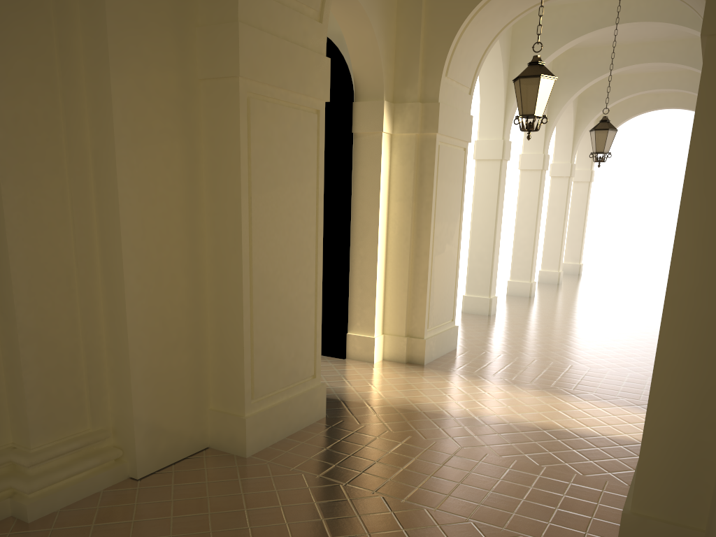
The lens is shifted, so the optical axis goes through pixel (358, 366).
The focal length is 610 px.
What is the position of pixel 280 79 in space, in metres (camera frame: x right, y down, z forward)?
(-0.73, -2.71, 5.79)

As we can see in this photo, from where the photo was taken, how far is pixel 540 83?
6723 mm

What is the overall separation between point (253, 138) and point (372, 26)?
3987mm

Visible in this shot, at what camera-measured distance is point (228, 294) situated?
594 centimetres

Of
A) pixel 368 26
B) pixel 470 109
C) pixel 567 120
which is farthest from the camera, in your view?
pixel 567 120

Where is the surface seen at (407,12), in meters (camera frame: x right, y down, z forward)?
(0.72, -5.13, 8.89)

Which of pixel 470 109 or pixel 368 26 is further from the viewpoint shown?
pixel 470 109

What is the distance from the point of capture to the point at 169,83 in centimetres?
527

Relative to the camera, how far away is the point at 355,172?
9.51 meters

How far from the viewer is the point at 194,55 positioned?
5463mm

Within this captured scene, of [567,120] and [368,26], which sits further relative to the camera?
[567,120]

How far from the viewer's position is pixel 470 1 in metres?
8.53

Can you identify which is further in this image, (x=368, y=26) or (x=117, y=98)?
(x=368, y=26)

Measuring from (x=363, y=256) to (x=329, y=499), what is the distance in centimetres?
525

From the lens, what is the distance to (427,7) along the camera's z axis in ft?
29.0

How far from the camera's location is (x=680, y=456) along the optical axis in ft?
13.9

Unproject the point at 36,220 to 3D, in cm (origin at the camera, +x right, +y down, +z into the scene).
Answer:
(-251, -114, 477)

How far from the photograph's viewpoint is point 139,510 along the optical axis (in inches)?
202

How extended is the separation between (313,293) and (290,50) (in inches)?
96.1

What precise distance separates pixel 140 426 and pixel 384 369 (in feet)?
15.7

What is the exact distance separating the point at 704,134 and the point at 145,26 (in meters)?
4.26

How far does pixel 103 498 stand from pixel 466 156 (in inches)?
314

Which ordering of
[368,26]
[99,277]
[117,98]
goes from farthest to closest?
1. [368,26]
2. [99,277]
3. [117,98]
